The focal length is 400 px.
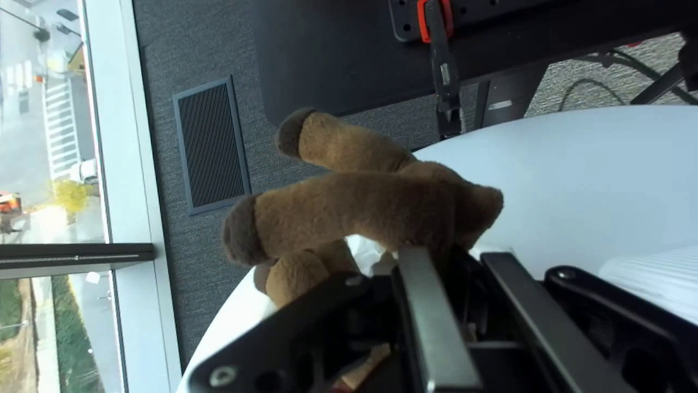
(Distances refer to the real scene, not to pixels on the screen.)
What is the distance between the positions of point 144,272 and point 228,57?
84.5cm

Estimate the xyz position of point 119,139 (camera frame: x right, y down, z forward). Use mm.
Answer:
(-884, -225, 1532)

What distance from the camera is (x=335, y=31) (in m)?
0.408

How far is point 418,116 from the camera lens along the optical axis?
1231mm

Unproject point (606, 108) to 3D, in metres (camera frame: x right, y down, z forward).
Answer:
(0.245, -0.086, 0.384)

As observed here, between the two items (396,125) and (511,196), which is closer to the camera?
(511,196)

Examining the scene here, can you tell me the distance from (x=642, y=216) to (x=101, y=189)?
168.2 centimetres

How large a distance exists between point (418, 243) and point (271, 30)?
371 mm

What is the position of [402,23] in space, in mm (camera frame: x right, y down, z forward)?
(49, -165, 377)

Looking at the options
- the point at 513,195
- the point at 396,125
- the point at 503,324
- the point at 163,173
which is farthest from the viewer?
the point at 163,173

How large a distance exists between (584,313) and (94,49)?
6.380 ft

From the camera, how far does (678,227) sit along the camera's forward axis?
36.1 centimetres

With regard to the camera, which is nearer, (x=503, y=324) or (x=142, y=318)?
(x=503, y=324)

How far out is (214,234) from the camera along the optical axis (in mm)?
1428

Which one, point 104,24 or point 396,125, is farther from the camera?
point 104,24

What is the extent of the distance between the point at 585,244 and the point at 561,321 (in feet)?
1.107

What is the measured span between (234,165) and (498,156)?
1161 millimetres

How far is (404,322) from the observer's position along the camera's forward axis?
0.322 ft

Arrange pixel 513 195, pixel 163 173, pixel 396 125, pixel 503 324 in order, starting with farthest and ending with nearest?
pixel 163 173 → pixel 396 125 → pixel 513 195 → pixel 503 324

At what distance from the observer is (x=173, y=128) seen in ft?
4.931

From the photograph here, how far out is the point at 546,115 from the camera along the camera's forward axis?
400mm

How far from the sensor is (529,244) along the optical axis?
1.296ft

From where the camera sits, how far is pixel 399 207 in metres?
0.131
